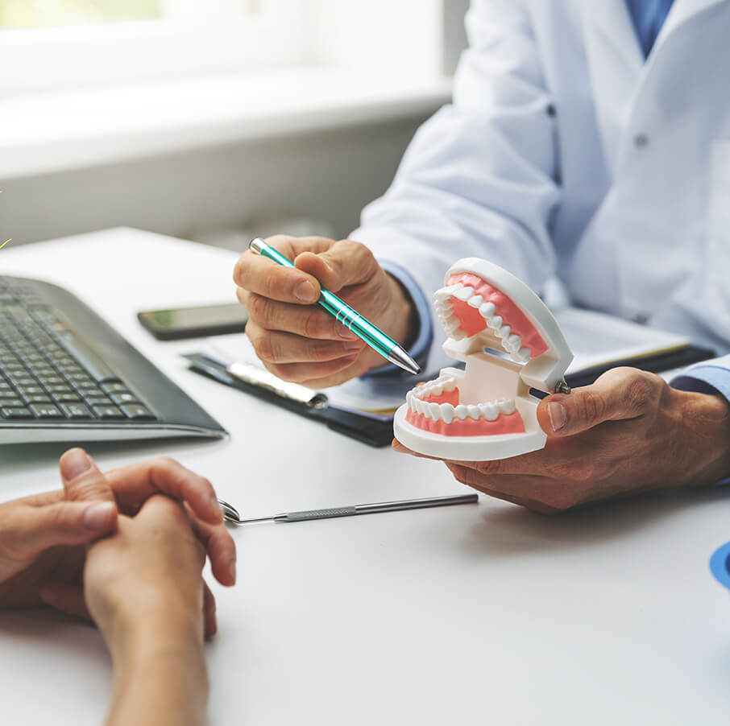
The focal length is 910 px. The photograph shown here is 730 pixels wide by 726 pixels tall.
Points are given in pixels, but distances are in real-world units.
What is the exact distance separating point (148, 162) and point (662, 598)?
1.38m

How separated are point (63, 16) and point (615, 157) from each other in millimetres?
1198

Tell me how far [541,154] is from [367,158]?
0.88m

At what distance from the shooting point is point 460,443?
53 centimetres

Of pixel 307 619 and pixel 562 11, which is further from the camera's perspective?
pixel 562 11

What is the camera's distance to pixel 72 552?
49cm

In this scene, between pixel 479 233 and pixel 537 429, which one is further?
pixel 479 233

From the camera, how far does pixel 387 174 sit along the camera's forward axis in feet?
6.80

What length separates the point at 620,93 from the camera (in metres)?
1.10

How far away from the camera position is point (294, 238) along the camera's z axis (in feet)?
2.64

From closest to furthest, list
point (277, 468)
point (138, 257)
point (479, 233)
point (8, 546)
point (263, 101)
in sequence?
1. point (8, 546)
2. point (277, 468)
3. point (479, 233)
4. point (138, 257)
5. point (263, 101)

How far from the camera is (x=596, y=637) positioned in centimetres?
49

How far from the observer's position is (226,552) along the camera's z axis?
18.9 inches

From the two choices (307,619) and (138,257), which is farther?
(138,257)

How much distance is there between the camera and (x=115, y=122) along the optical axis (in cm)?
157

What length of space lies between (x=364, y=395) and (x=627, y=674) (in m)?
0.41

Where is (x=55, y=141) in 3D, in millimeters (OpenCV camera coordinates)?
(-487, -350, 1438)

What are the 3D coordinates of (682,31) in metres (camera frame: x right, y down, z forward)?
(0.34, -0.35, 0.98)

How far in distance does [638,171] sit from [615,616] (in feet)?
2.26

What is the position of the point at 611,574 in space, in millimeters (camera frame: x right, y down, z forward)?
(148, 128, 550)

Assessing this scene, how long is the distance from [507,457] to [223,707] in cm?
23

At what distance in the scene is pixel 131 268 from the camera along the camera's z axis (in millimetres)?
1287

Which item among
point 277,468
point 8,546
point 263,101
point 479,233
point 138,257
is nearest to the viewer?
point 8,546
